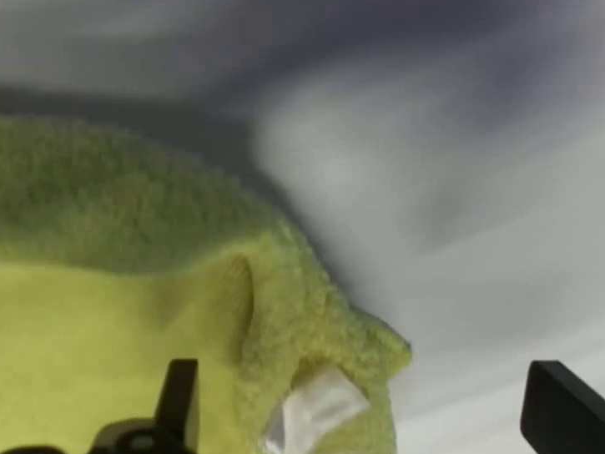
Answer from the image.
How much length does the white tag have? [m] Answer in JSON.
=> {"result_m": 0.034}
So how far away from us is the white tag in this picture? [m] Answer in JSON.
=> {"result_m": 0.175}
